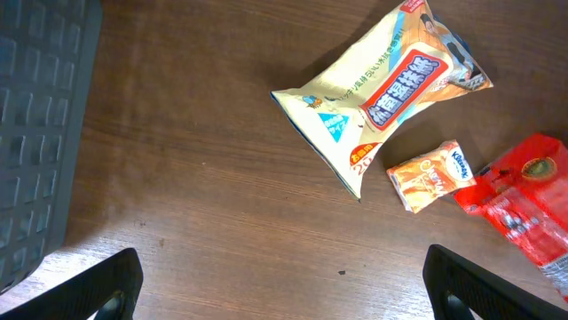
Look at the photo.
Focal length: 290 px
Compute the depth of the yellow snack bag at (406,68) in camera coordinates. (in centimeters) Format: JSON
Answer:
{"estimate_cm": 28.0}
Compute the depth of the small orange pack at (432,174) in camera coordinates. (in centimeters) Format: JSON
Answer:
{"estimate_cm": 29.7}
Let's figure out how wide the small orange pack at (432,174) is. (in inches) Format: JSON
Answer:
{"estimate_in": 1.8}
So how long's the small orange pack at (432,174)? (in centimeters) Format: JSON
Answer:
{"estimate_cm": 7.4}
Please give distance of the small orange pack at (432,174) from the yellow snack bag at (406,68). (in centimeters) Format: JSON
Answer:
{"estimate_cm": 11.2}
